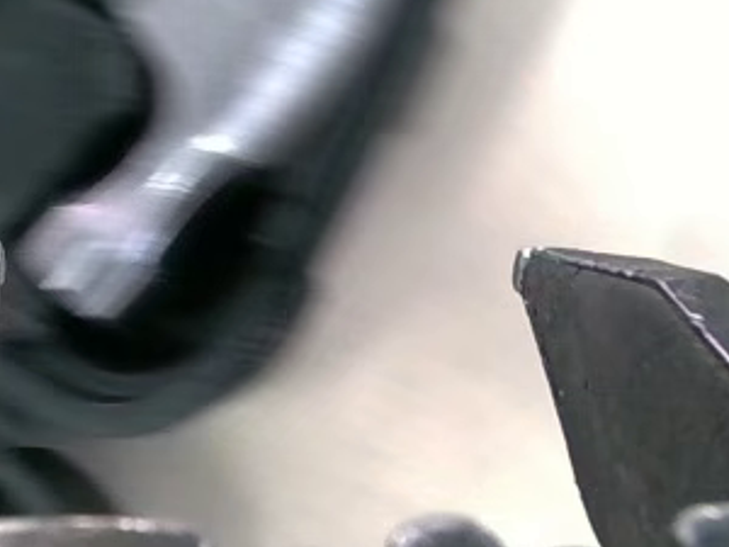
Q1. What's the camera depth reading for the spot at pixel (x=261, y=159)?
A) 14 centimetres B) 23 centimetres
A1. A)

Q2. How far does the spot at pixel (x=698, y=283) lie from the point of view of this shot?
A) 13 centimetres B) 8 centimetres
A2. B)

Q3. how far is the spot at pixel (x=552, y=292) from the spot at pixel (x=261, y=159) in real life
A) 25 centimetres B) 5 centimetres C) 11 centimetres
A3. B)

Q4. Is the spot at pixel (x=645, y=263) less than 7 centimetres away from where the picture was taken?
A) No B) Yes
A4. A)

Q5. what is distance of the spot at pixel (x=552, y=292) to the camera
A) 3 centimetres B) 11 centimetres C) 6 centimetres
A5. B)

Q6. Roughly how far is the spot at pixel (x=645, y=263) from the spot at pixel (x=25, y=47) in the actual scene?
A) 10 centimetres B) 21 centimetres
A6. A)

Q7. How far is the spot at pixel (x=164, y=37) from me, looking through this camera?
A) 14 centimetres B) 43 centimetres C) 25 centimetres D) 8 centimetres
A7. A)

